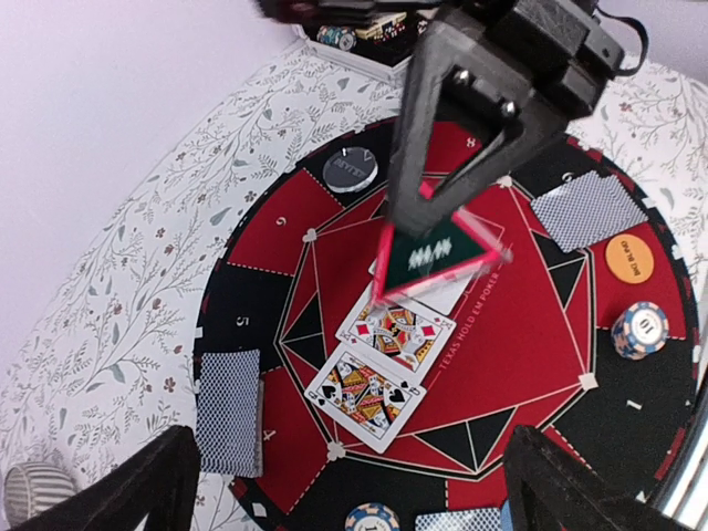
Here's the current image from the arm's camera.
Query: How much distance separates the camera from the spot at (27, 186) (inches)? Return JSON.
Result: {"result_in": 15.3}
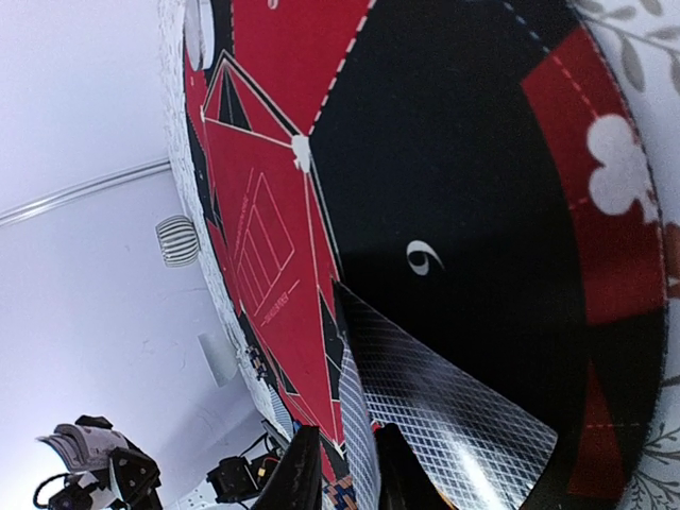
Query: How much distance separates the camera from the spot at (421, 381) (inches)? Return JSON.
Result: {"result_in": 3.7}
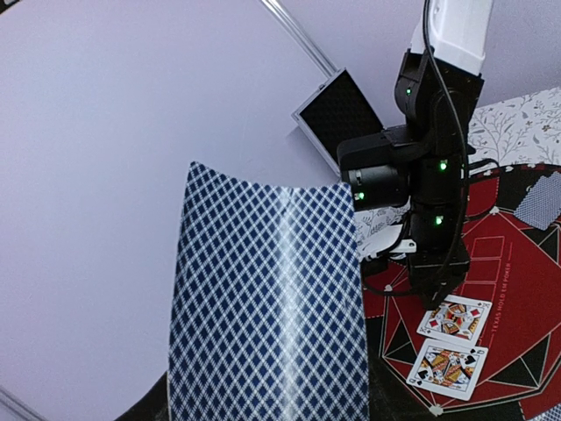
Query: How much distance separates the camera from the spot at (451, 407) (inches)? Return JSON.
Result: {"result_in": 8.8}
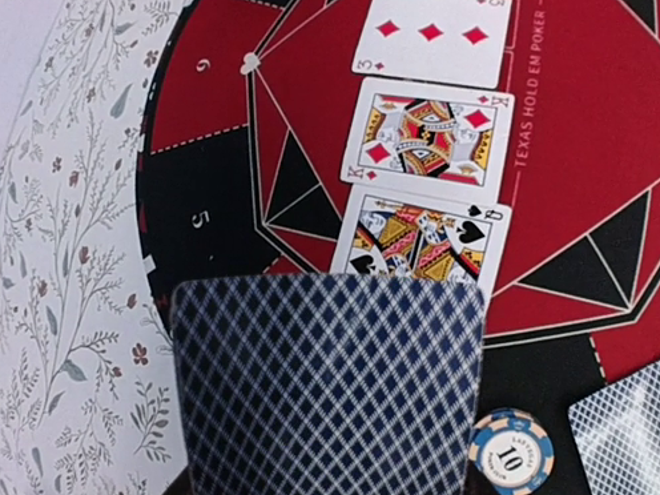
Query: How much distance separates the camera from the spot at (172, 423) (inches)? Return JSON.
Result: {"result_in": 11.0}
